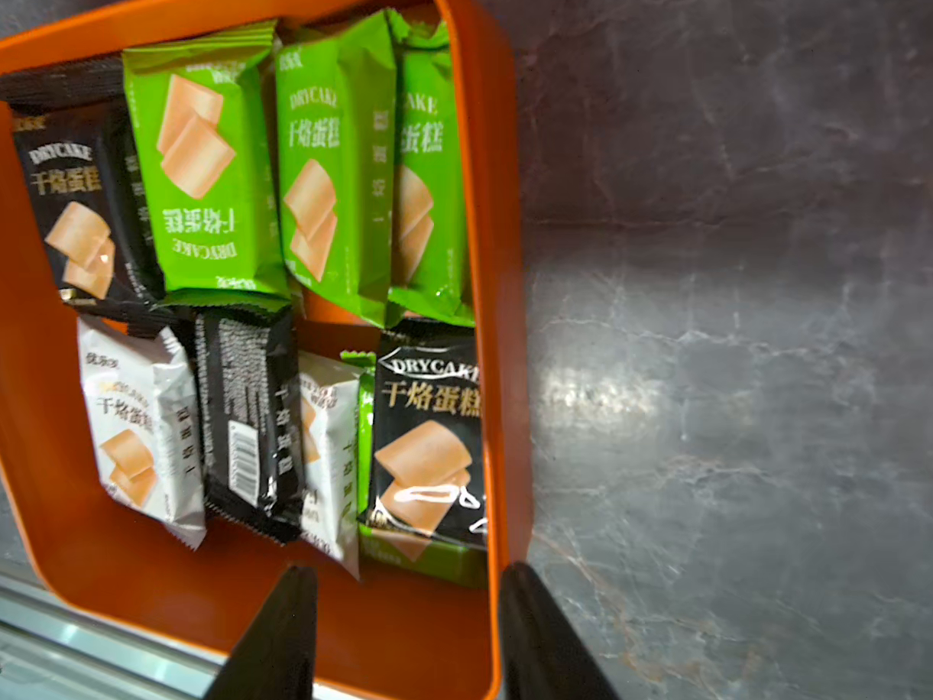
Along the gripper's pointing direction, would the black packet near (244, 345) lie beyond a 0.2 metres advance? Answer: nope
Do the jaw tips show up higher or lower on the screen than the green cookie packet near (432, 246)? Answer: lower
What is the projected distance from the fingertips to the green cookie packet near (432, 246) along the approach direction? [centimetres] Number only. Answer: 7.3
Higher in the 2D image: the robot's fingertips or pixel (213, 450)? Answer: pixel (213, 450)
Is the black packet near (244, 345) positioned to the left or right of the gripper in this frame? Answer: left
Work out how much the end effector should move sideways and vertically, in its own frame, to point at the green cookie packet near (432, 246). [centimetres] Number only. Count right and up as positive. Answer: (0.8, 3.7)
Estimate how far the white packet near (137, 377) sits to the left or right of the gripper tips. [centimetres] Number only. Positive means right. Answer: -9.7
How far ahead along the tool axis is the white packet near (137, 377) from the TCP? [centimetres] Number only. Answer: 9.4
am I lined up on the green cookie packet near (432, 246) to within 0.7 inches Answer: nope
